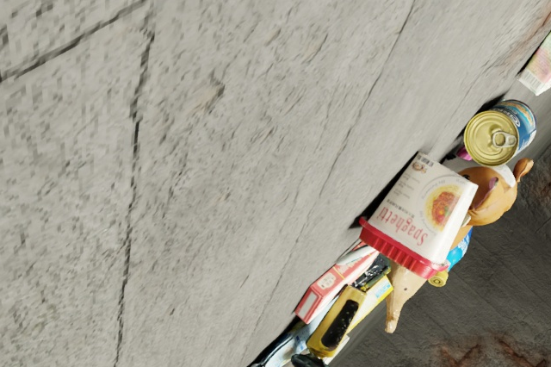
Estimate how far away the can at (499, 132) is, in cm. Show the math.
Edges: (463, 132), (536, 131)
Physical size ≈ 10.2 cm
Size in pixels = sqrt((536 - 463)^2 + (132 - 131)^2) = 73 px
Focal length ≈ 790 px
Distance = focal length * physical size / size in pixels = 790 * 10.2 / 73 = 110.4 cm
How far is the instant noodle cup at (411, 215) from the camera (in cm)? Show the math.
Edges: (445, 166), (391, 259)
Physical size ≈ 12.9 cm
Size in pixels = sqrt((445 - 391)^2 + (259 - 166)^2) = 108 px
Distance = focal length * physical size / size in pixels = 790 * 12.9 / 108 = 94.4 cm
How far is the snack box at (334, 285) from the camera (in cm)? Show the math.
Edges: (296, 317), (371, 246)
Physical size ≈ 14.2 cm
Size in pixels = sqrt((371 - 296)^2 + (317 - 246)^2) = 103 px
Distance = focal length * physical size / size in pixels = 790 * 14.2 / 103 = 108.9 cm
